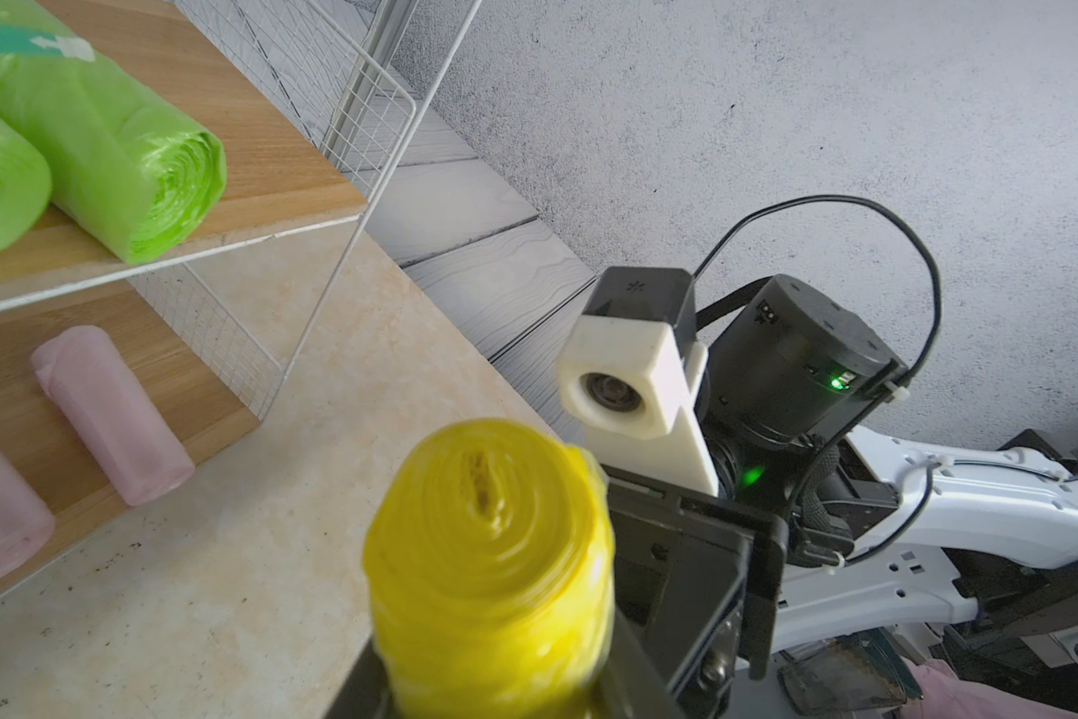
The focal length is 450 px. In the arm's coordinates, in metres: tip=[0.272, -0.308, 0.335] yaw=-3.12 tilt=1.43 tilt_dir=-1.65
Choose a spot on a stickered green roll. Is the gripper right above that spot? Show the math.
Stickered green roll: pixel (136, 161)
Going straight down, the gripper lands at: (489, 597)
Gap right in the image ≈ -0.125 m
Gap up in the image ≈ 0.103 m
Image right, in the arm's axes = (cos(yaw), sin(yaw)) = (cos(-3.12), sin(-3.12)) = (-1.000, -0.022)
Image up, in the arm's axes = (-sin(yaw), cos(yaw)) = (0.022, -1.000)
Move = gap right × image right + gap up × image up = -0.125 × (-1.000, -0.022) + 0.103 × (0.022, -1.000) = (0.127, -0.100) m
Goal = tip + move = (0.272, -0.308) + (0.127, -0.100) = (0.399, -0.408) m
Distance to move = √(0.127² + (-0.100)²) = 0.162 m
Lined up (within 0.02 m)? 0.162 ≥ 0.02, so no
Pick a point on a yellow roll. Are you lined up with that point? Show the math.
Yellow roll: pixel (505, 537)
Going straight down, the gripper lands at: (489, 597)
Gap right in the image ≈ -0.015 m (measured parallel to the ground, though from here the point appears right of the landing spot)
Gap up in the image ≈ -0.007 m (measured parallel to the ground, though from here the point appears above the landing spot)
Image right, in the arm's axes = (cos(yaw), sin(yaw)) = (cos(-3.12), sin(-3.12)) = (-1.000, -0.022)
Image up, in the arm's axes = (-sin(yaw), cos(yaw)) = (0.022, -1.000)
Move = gap right × image right + gap up × image up = -0.015 × (-1.000, -0.022) + (-0.007) × (0.022, -1.000) = (0.015, 0.007) m
Goal = tip + move = (0.272, -0.308) + (0.015, 0.007) = (0.287, -0.301) m
Distance to move = √(0.015² + 0.007²) = 0.017 m
Lined up (within 0.02 m)? 0.017 < 0.02, so yes
